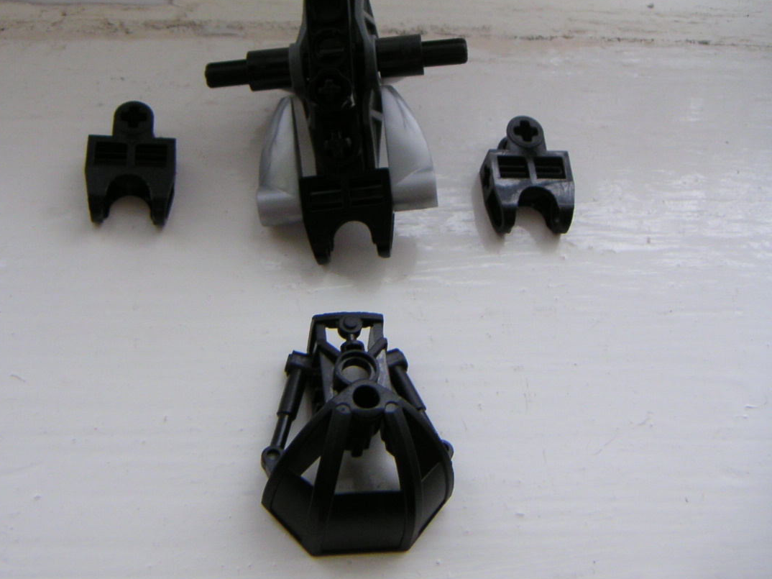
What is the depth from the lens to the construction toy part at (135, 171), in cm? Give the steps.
Edges: (151, 110), (151, 219)
Physical size parallel to the image plane ≈ 2.1 cm
Size in pixels = 219 − 110 = 109 px
Focal length ≈ 1010 px
Depth = focal length × physical size / size in pixels = 1010 × 2.1 / 109 = 19.5 cm
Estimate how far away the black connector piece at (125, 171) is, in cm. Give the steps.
Edges: (151, 110), (152, 221)
Physical size parallel to the image plane ≈ 2.1 cm
Size in pixels = √((152 − 151)² + (221 − 110)²) = 111 px
Depth = focal length × physical size / size in pixels = 1010 × 2.1 / 111 = 19.1 cm
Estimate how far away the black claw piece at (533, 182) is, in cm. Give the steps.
Edges: (510, 119), (510, 230)
Physical size parallel to the image plane ≈ 2.2 cm
Size in pixels = 230 − 119 = 111 px
Depth = focal length × physical size / size in pixels = 1010 × 2.2 / 111 = 20.0 cm
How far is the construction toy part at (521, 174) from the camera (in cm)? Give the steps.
Edges: (510, 120), (510, 230)
Physical size parallel to the image plane ≈ 2.2 cm
Size in pixels = 230 − 120 = 110 px
Depth = focal length × physical size / size in pixels = 1010 × 2.2 / 110 = 20.2 cm
